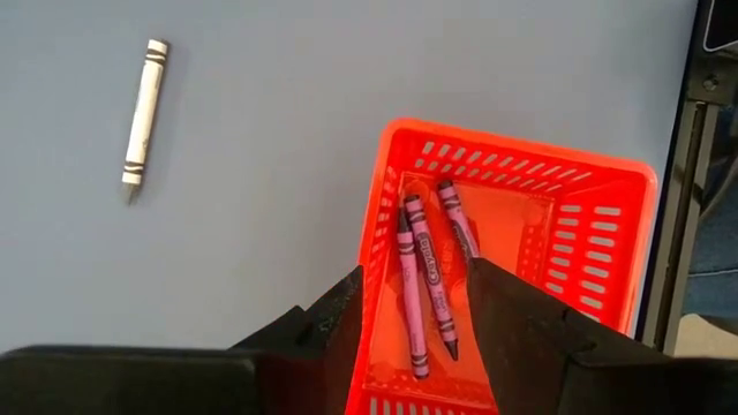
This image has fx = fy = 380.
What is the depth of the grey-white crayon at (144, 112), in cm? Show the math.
Physical size ≈ 8.9 cm
Endpoints: (127, 202), (159, 40)
Size in the image = sqrt((159 - 127)^2 + (202 - 40)^2) = 165 px
Depth = focal length * physical size / size in the image = 380 * 8.9 / 165 = 20.5 cm
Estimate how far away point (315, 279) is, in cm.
20.7
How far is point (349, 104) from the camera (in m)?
0.206
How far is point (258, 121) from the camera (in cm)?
20.5
